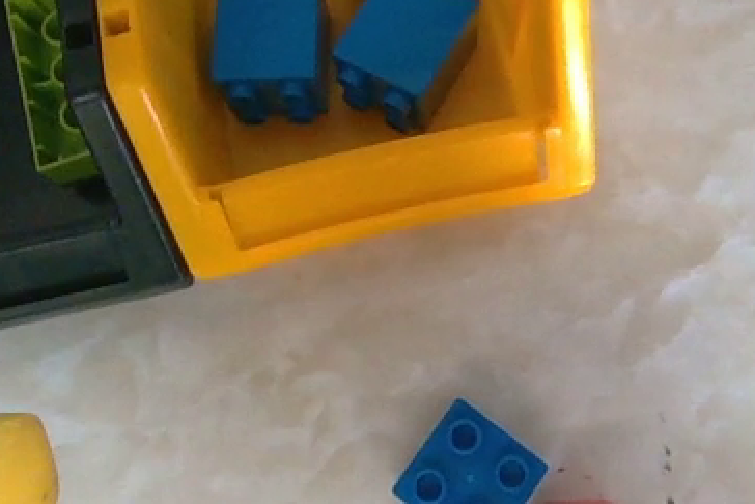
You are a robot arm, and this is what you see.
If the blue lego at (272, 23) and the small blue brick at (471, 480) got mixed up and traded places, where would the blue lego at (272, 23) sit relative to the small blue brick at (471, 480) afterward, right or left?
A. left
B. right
B
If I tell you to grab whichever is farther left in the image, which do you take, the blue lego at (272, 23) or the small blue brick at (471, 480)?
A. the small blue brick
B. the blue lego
B
